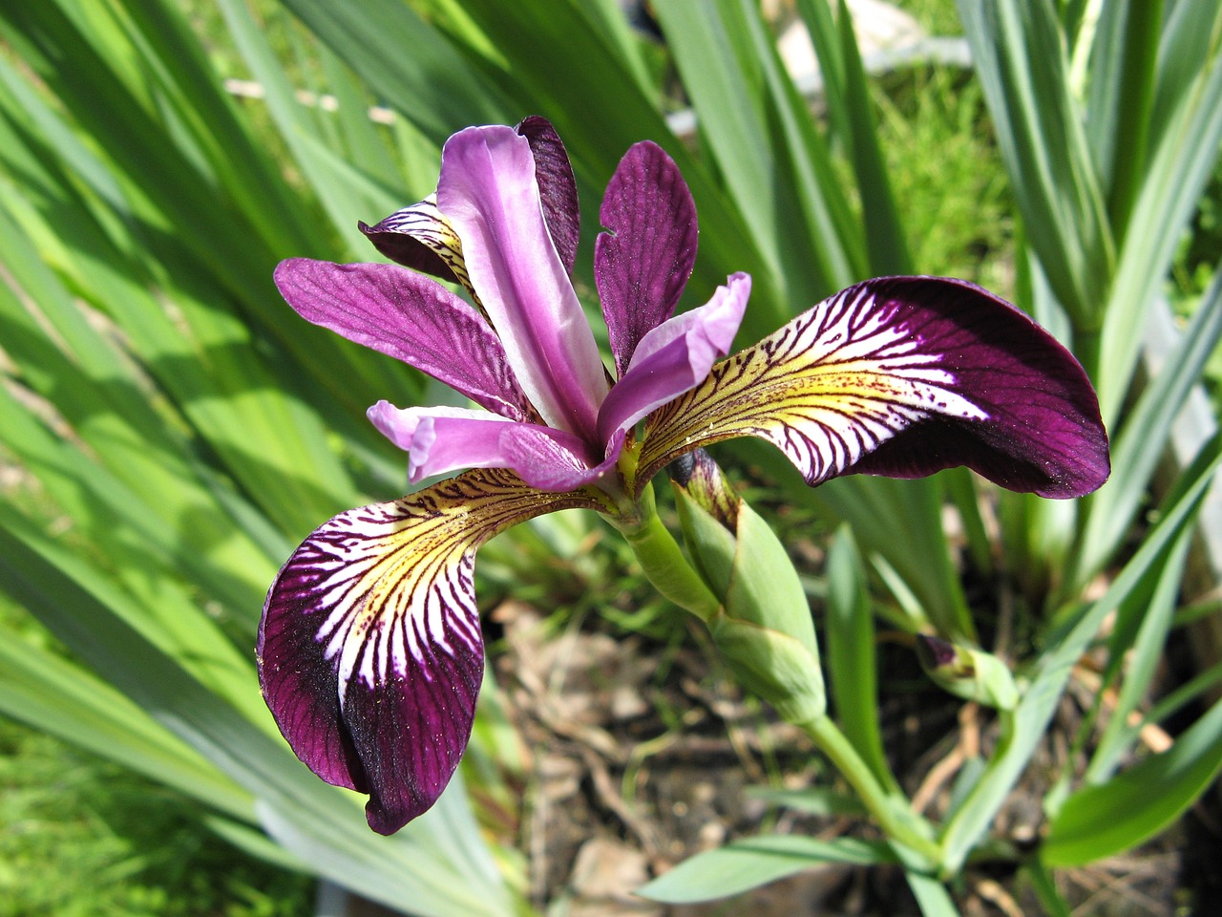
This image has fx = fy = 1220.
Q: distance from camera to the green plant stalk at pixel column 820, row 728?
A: I'd estimate 18.3 centimetres.
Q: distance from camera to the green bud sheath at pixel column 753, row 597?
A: I'd estimate 16.4 centimetres.
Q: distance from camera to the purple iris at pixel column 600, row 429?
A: I'd estimate 16.7 centimetres.
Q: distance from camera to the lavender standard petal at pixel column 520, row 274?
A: I'd estimate 16.7 centimetres.
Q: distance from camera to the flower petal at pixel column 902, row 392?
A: I'd estimate 15.2 centimetres.
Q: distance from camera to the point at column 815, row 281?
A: I'd estimate 22.2 centimetres.
